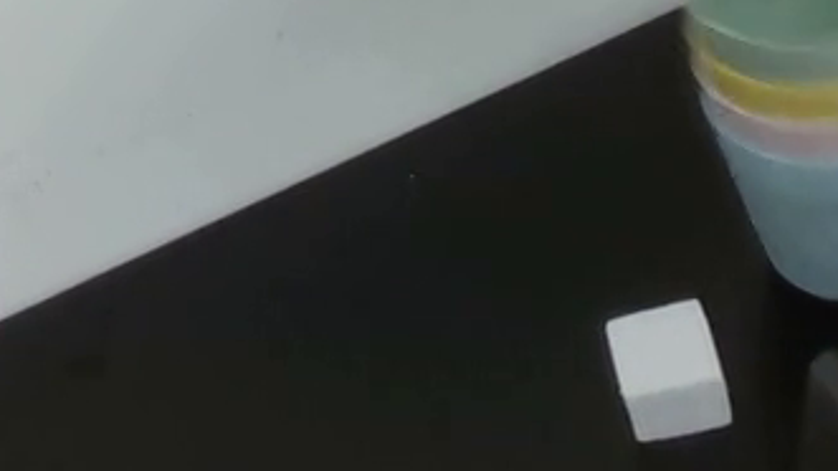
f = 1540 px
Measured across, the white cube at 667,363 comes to 33mm.
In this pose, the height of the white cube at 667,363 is 29mm.
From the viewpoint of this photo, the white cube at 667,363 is 532mm away.
